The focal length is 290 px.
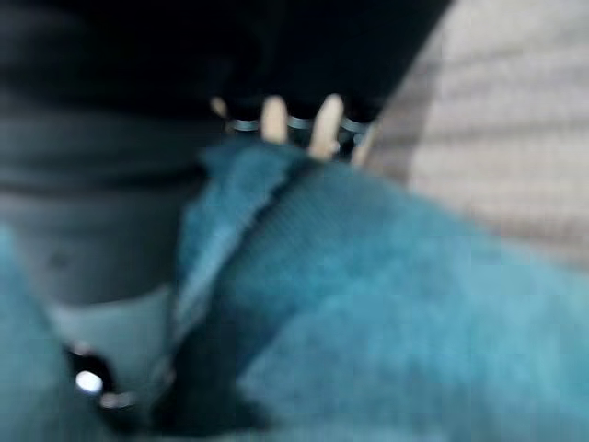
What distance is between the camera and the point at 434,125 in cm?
40.8

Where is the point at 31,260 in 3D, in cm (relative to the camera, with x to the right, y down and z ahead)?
(-5.5, 0.6, 6.4)

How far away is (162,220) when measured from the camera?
69 mm

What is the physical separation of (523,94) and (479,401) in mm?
415

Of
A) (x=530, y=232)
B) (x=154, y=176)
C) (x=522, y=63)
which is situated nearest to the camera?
(x=154, y=176)

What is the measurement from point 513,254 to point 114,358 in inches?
4.98

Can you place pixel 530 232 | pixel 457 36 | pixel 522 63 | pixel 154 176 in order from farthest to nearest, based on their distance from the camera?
pixel 457 36
pixel 522 63
pixel 530 232
pixel 154 176

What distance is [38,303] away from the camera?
89mm

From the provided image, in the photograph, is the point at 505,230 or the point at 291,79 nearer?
the point at 291,79

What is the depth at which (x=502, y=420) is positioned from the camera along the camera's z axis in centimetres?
7.0

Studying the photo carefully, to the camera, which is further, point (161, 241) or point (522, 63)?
point (522, 63)

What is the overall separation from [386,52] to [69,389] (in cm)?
13.0

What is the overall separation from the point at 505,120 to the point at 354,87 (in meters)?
0.37

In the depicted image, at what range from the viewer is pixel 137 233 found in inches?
2.62

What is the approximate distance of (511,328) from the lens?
0.261ft

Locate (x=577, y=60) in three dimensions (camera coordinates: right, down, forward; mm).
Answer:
(331, -195, 315)

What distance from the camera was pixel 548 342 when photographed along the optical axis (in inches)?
2.98

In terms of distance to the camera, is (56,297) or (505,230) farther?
(505,230)

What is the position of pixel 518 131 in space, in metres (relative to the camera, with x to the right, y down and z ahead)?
(0.270, -0.118, 0.330)

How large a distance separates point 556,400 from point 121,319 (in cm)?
11.2

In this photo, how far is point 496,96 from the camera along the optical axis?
36.5 cm

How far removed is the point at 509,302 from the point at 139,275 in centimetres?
10.1

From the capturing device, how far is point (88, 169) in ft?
0.18
